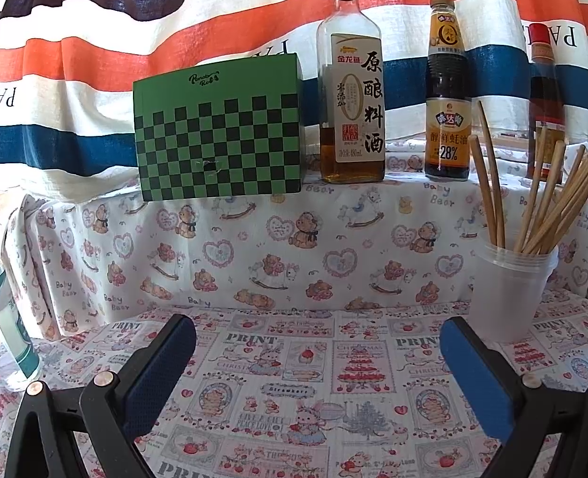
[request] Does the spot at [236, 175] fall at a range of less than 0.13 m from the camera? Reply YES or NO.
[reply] NO
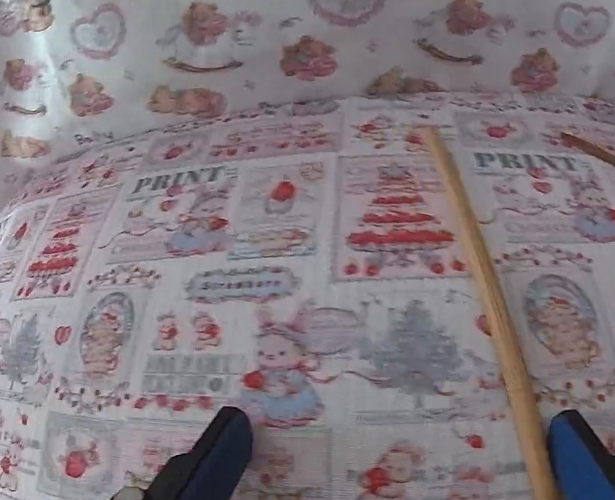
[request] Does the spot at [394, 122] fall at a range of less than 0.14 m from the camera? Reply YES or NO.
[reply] NO
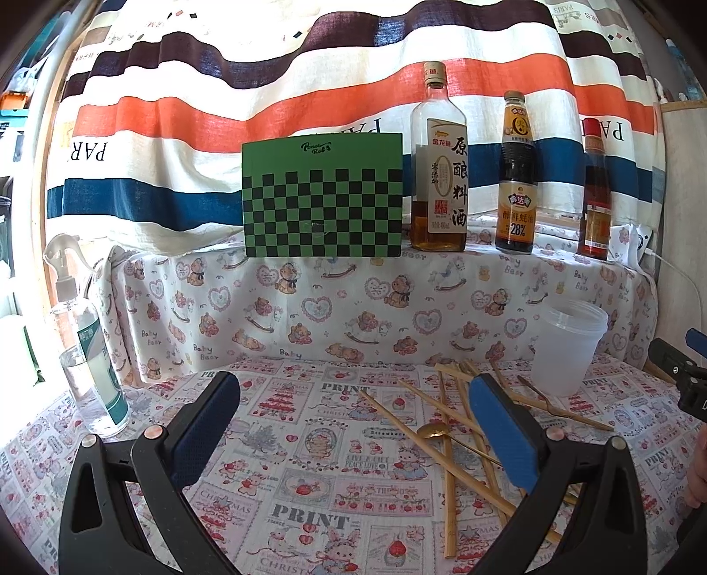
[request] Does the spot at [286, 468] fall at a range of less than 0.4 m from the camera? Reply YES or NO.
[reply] YES
